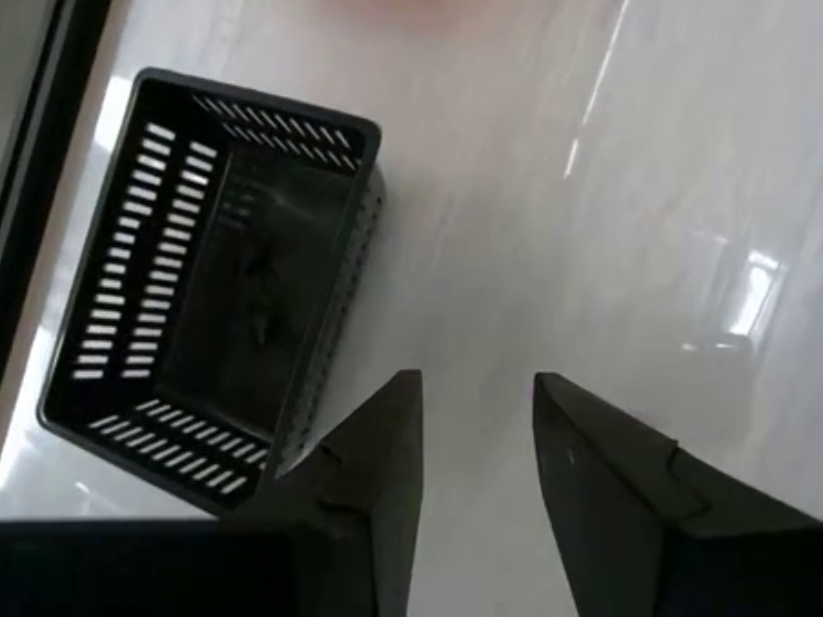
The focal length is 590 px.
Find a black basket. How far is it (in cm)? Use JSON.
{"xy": [244, 192], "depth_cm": 27.9}
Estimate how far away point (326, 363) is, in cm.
25.9
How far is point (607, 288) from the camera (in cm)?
23.6
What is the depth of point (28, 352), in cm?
32.0
